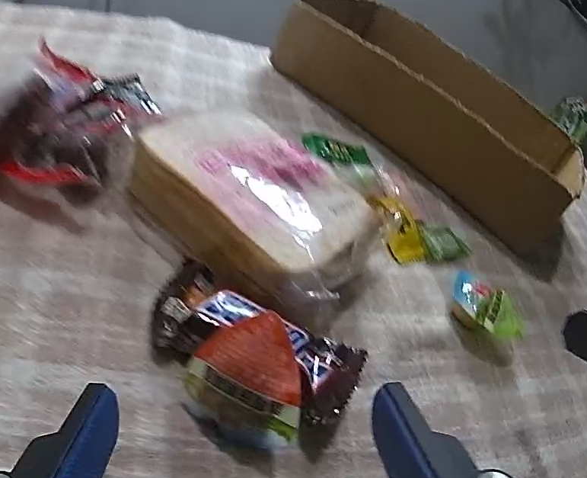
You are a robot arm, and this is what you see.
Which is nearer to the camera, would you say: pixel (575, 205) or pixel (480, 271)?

Looking at pixel (575, 205) and pixel (480, 271), what sits nearer the lens is pixel (480, 271).

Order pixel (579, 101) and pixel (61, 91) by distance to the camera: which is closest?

Comparing pixel (579, 101) and pixel (61, 91), the smaller distance from the camera belongs to pixel (61, 91).

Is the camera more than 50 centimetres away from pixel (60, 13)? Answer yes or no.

No.

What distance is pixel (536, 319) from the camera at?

The range from the camera to pixel (536, 319) is 26.9 centimetres.

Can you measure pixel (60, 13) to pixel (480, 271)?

The segment joining pixel (60, 13) and pixel (480, 271) has a length of 36.8 centimetres.

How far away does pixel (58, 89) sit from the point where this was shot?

The range from the camera to pixel (58, 89) is 17.7 centimetres.

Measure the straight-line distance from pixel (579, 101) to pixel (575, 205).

From pixel (579, 101) to pixel (575, 205) it is 60.0 centimetres.

